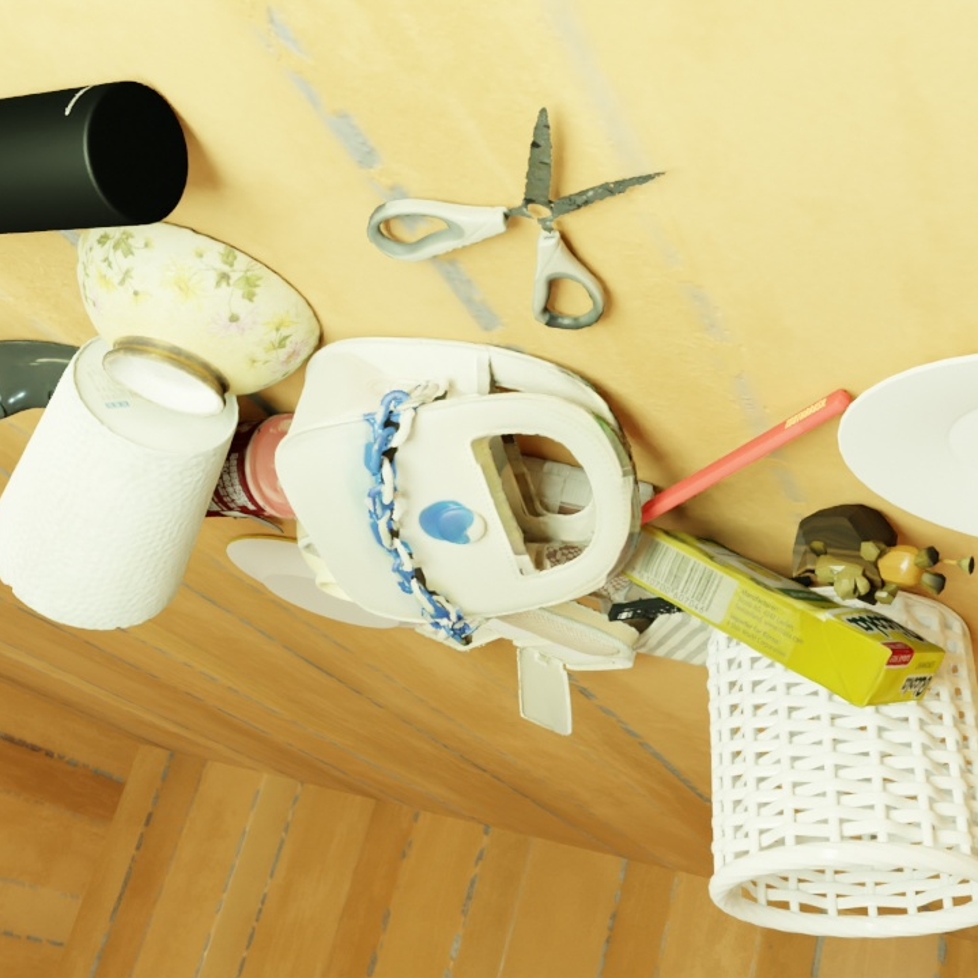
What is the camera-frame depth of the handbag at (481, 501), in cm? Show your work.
Edge pixels: (278, 480), (637, 480)
Physical span parallel to the image plane: about 21.0 cm
Span in the image = 637 - 278 = 359 px
Focal length: about 1250 px
Distance from the camera = focal length * physical span / span in the image = 1250 * 21.0 / 359 = 73.1 cm
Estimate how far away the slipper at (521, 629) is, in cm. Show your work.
Edge pixels: (299, 556), (637, 644)
Physical span parallel to the image plane: about 25.0 cm
Span in the image = sqrt((637 - 299)^2 + (644 - 556)^2) = 349 px
Distance from the camera = focal length * physical span / span in the image = 1250 * 25.0 / 349 = 89.5 cm
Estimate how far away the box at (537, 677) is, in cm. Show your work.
Edge pixels: (414, 629), (634, 629)
Physical span parallel to the image plane: about 20.1 cm
Span in the image = 634 - 414 = 220 px
Distance from the camera = focal length * physical span / span in the image = 1250 * 20.1 / 220 = 114.2 cm
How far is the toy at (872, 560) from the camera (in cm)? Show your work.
Edge pixels: (797, 529), (946, 589)
Physical span parallel to the image plane: about 9.3 cm
Span in the image = sqrt((946 - 797)^2 + (589 - 529)^2) = 161 px
Distance from the camera = focal length * physical span / span in the image = 1250 * 9.3 / 161 = 72.2 cm
